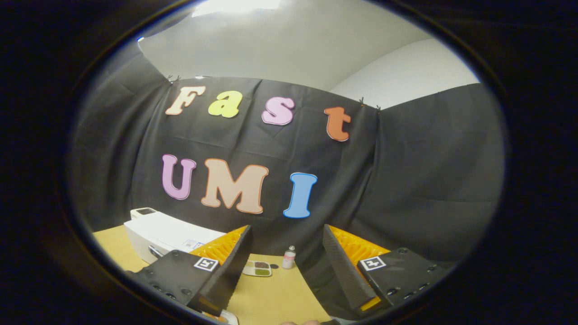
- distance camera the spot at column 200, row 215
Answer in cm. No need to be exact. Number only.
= 70
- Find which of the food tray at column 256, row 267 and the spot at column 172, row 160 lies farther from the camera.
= spot at column 172, row 160
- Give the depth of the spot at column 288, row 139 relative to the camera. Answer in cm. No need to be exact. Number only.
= 82
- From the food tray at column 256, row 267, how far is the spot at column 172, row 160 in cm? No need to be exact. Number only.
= 88
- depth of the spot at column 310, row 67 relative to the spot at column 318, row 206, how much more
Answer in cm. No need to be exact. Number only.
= 89
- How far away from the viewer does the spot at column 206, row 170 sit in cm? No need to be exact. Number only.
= 74
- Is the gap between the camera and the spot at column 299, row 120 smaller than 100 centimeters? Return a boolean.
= true
